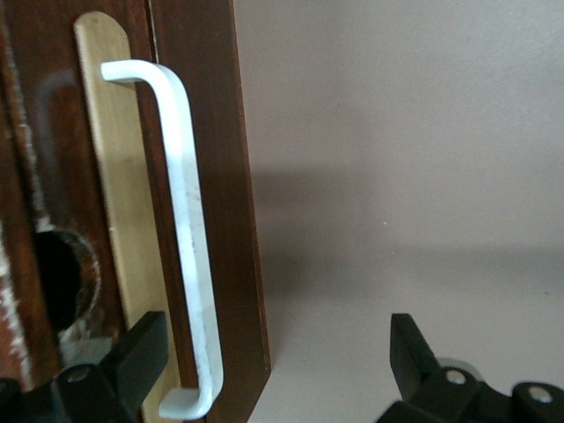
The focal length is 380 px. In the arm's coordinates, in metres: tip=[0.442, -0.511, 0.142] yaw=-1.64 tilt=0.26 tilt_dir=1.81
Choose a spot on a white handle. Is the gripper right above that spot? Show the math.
White handle: pixel (185, 403)
Going straight down, the gripper lands at: (336, 235)
Gap right in the image ≈ -0.045 m
Gap up in the image ≈ -0.037 m
Image right, in the arm's axes = (cos(yaw), sin(yaw)) = (cos(-1.64), sin(-1.64)) = (-0.069, -0.998)
Image up, in the arm's axes = (-sin(yaw), cos(yaw)) = (0.998, -0.069)
Move = gap right · image right + gap up · image up = -0.045 · (-0.069, -0.998) + (-0.037) · (0.998, -0.069) = (-0.034, 0.047) m
Target = tip + move = (0.442, -0.511) + (-0.034, 0.047) = (0.408, -0.464) m
Length of the move = √((-0.034)² + 0.047²) = 0.058 m
Lined up (within 0.02 m)? 0.058 ≥ 0.02, so no
